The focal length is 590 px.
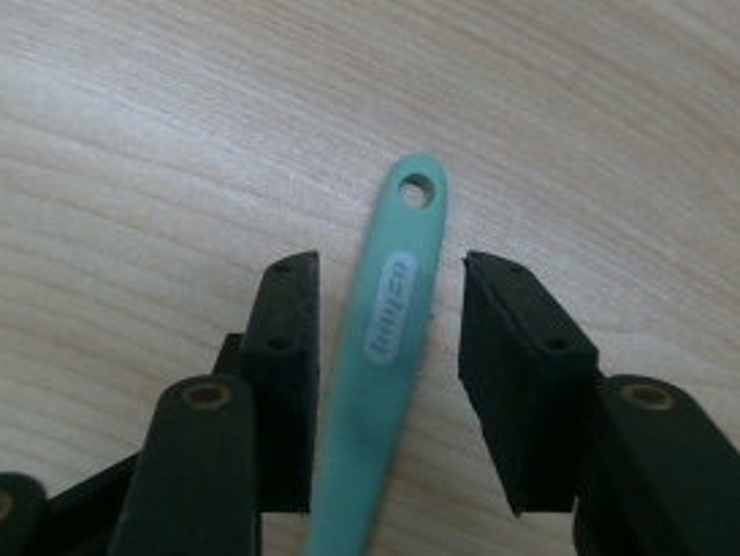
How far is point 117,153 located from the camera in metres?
0.13

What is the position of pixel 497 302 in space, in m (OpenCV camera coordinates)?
(0.019, 0.004, 0.088)

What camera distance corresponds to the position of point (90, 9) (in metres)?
0.13

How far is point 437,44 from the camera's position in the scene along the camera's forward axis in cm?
13.8

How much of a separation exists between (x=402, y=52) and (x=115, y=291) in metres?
0.09

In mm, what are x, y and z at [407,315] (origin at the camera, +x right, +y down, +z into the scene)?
(8, 8, 131)

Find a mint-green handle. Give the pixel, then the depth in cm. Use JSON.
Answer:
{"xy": [386, 345], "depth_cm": 13.1}

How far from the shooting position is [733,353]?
142mm

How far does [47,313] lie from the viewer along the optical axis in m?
0.13

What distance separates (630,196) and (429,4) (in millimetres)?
66

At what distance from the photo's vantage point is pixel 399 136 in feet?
0.45

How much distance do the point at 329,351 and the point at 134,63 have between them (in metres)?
0.08

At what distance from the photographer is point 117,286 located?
130 millimetres

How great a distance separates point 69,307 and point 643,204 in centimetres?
13.5

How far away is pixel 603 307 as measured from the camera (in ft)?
0.46
